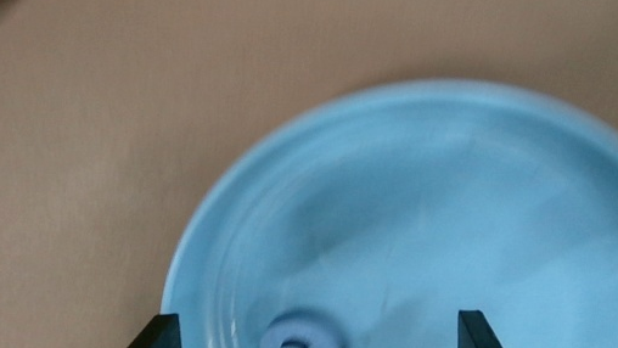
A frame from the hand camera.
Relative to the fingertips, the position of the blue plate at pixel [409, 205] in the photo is higher.
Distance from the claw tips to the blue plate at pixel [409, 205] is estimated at 5.3 cm.
